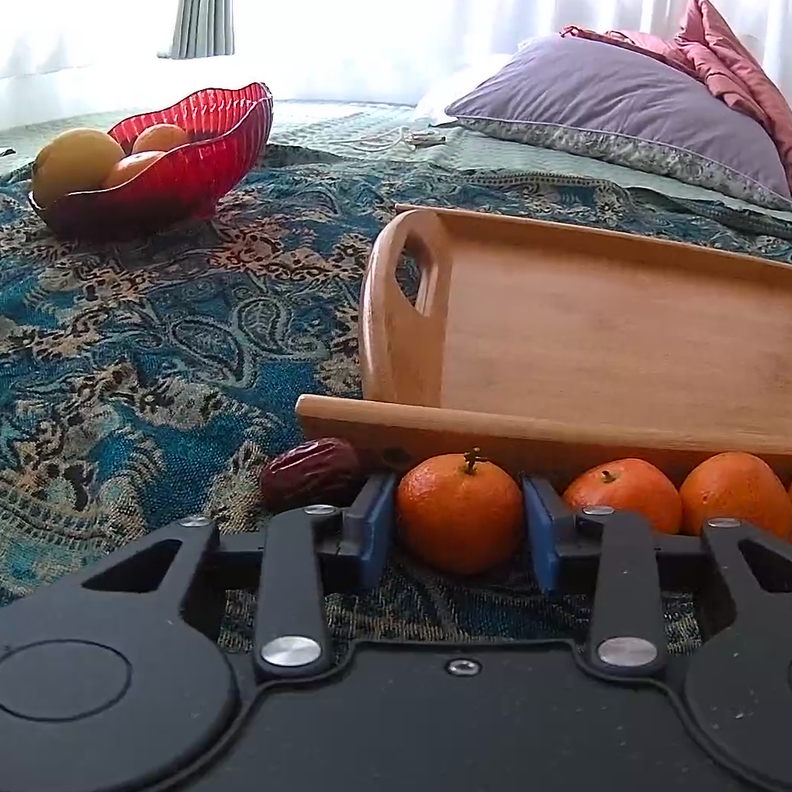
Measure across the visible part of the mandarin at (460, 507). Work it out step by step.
Physical span ≈ 3.1 cm
Opposite edges: (453, 453), (469, 575)
Span in pixels = √((469 - 453)² + (575 - 453)²) = 123 px
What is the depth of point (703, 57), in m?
1.06
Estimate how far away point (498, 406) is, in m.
0.21
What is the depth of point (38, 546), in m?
0.12
